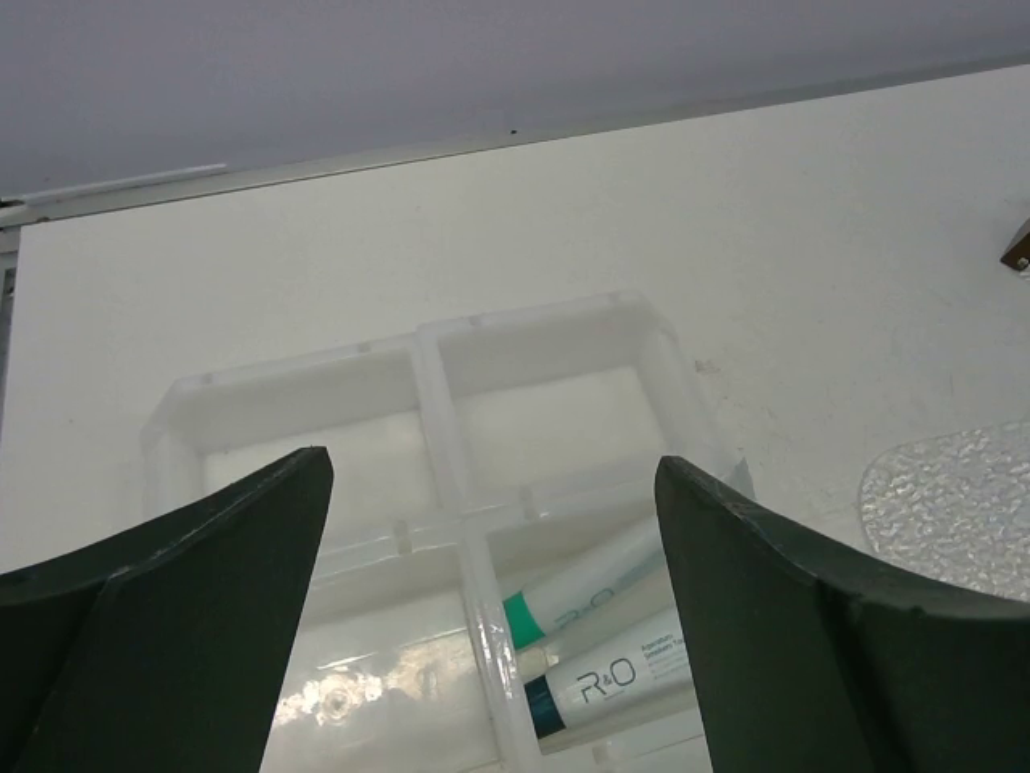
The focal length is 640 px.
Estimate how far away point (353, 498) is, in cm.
40.4
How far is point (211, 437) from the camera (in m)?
0.40
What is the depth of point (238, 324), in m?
0.46
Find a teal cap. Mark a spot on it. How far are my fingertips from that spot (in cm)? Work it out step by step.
Where the fingertips would meet: pixel (490, 466), depth ~ 14.9 cm
Teal cap: pixel (523, 627), depth ~ 34.4 cm
Forward = object depth - fingertip depth = 34.4 - 14.9 = 19.5 cm
Right of the fingertips ~ 1.2 cm
Down from the fingertips ~ 11.0 cm
Straight-line distance = sqrt(forward**2 + right**2 + down**2) = sqrt(19.5**2 + 1.2**2 + 11.0**2) = 22.4 cm
